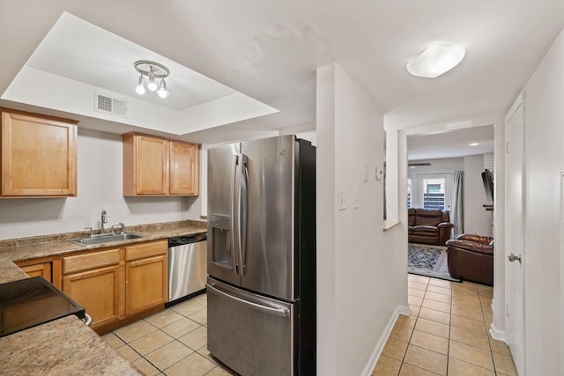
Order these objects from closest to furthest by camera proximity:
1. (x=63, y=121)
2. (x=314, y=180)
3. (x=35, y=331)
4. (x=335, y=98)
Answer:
(x=35, y=331)
(x=335, y=98)
(x=314, y=180)
(x=63, y=121)

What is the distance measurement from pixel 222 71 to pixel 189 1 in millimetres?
604

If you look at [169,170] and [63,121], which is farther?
[169,170]

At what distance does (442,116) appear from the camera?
2604 millimetres

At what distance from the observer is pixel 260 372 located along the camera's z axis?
1.83m

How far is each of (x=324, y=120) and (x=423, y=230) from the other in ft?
20.7

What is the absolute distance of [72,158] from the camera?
264 centimetres

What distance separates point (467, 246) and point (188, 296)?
4122 mm

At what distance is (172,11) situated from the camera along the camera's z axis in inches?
43.6

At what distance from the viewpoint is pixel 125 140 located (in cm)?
333

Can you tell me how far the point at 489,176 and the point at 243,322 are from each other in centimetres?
443

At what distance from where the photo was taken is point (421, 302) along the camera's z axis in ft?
11.0

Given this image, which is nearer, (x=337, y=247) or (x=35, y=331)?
(x=35, y=331)

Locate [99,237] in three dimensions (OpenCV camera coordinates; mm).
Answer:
(-2135, 576, 3049)

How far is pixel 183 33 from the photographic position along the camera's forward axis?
4.14 feet

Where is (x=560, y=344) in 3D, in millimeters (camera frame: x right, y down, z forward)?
(1238, 699, 1163)

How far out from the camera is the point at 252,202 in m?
1.88

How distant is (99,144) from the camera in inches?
124

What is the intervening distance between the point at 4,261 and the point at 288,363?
2115mm

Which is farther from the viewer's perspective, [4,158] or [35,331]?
[4,158]

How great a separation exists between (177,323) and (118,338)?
21.2 inches

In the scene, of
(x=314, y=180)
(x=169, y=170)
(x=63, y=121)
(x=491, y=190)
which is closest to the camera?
(x=314, y=180)

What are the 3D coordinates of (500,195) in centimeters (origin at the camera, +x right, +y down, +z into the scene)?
(212, 7, 253)
